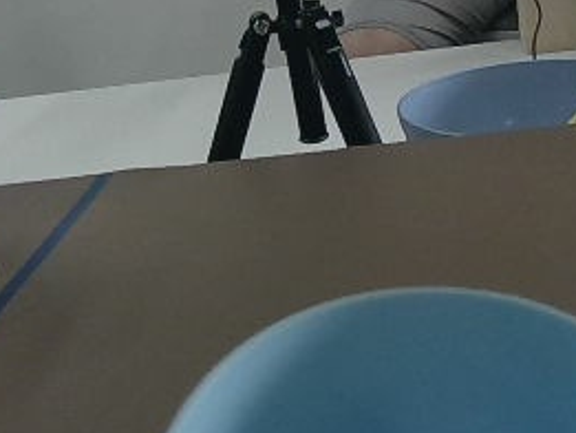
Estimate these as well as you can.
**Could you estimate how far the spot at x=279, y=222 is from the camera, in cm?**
58.4 cm

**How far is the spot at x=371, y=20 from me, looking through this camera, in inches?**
55.8 in

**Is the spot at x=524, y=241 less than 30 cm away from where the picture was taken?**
No

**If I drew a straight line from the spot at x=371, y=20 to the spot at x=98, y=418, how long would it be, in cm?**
107.2 cm

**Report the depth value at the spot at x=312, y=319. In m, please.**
0.210 m

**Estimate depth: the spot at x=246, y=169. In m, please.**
0.678 m

